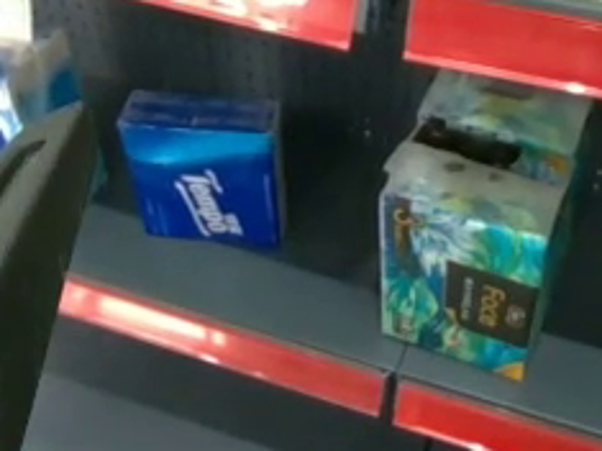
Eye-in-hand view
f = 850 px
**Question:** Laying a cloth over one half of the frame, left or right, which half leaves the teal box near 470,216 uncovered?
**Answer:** left

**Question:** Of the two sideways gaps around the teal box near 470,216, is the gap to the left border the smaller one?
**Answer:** no

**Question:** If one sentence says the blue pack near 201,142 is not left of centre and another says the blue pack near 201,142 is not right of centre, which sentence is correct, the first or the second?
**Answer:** the second

